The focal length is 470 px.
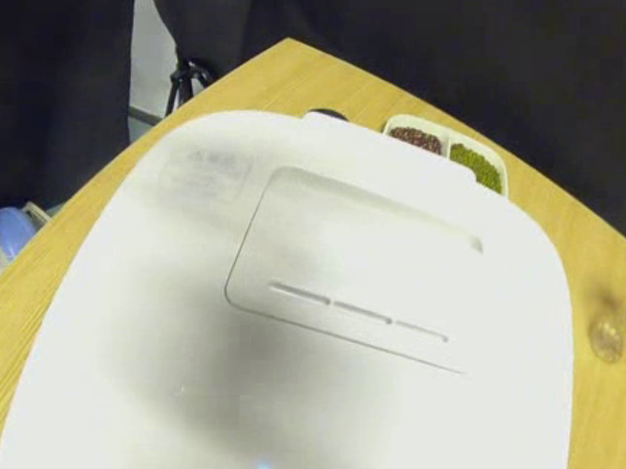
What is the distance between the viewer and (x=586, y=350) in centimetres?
43.8

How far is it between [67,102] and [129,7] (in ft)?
0.89

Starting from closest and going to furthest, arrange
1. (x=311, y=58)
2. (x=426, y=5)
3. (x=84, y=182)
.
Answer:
(x=426, y=5) → (x=311, y=58) → (x=84, y=182)

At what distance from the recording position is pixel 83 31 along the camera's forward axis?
0.76 m

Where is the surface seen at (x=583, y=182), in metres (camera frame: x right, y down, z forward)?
(0.385, -0.106, 0.595)

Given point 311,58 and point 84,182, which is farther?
point 84,182

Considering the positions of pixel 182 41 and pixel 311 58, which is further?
pixel 182 41

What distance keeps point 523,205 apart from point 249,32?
2.078 ft

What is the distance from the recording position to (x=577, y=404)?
15.45 inches

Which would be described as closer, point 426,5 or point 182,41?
point 426,5

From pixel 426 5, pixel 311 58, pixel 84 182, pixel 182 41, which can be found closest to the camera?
pixel 426 5

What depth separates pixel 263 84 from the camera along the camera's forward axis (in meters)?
0.62

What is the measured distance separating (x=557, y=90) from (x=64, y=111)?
3.134 ft

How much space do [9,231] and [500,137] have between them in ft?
3.72

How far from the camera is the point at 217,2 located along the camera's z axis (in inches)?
31.83

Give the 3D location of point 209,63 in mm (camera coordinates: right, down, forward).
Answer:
(-229, -444, 962)

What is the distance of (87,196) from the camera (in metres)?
0.45

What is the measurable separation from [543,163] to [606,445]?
447 millimetres

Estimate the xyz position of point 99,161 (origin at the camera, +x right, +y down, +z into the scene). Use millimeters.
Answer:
(-611, -265, 1240)

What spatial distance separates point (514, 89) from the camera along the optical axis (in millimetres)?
571

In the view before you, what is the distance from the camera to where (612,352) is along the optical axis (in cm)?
41.3

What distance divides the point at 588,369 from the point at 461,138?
373mm

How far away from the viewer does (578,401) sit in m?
0.40
